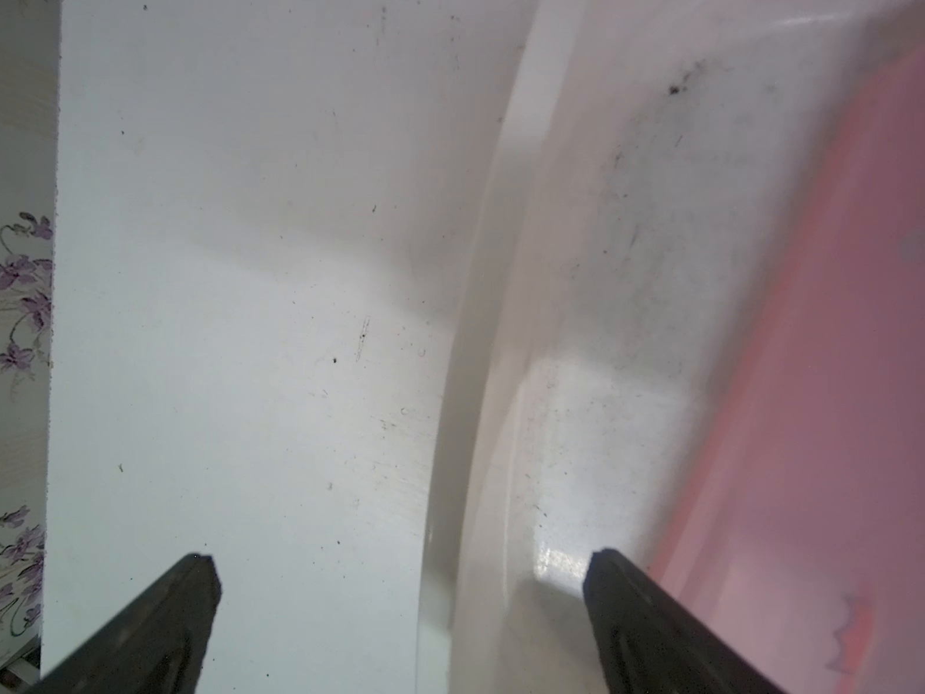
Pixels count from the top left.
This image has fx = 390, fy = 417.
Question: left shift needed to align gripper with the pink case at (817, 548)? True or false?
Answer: false

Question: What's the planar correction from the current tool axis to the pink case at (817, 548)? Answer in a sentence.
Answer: It's 143mm to the right and 31mm down.

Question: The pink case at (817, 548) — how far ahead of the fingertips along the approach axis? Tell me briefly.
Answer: Close to 29mm.

